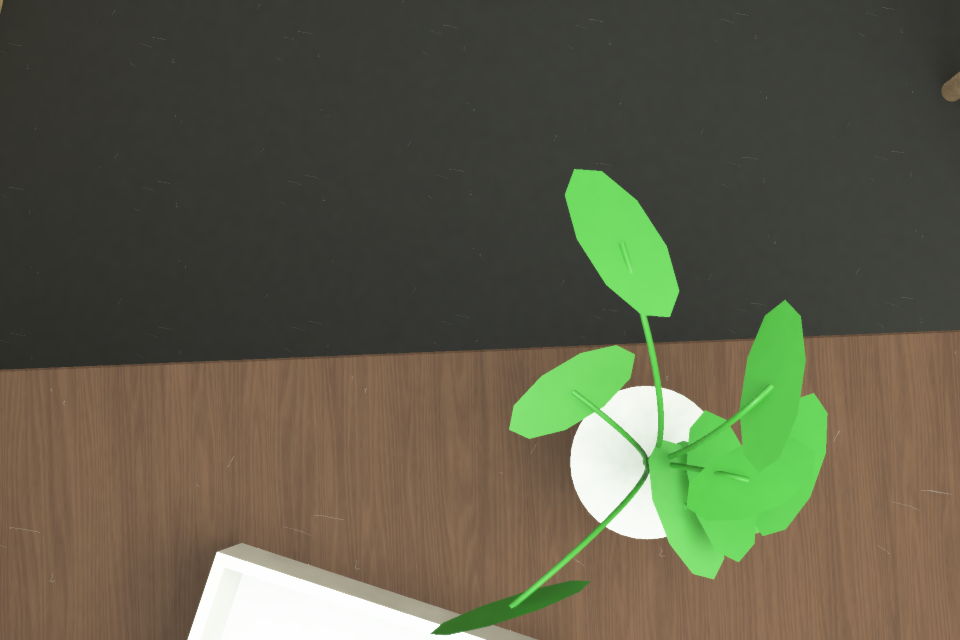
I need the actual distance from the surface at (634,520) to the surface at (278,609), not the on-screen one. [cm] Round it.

Just about 32 centimeters.

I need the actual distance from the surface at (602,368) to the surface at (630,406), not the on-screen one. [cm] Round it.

Just about 13 centimeters.

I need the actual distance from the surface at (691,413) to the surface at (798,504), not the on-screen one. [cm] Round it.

Just about 14 centimeters.

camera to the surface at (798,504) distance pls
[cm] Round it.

That's 108 centimeters.

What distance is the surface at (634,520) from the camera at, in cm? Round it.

Around 119 centimeters.

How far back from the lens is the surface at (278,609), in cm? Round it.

129 centimeters.

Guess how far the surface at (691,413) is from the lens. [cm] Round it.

It's about 120 centimeters away.

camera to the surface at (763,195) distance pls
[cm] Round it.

Its depth is about 205 centimeters.

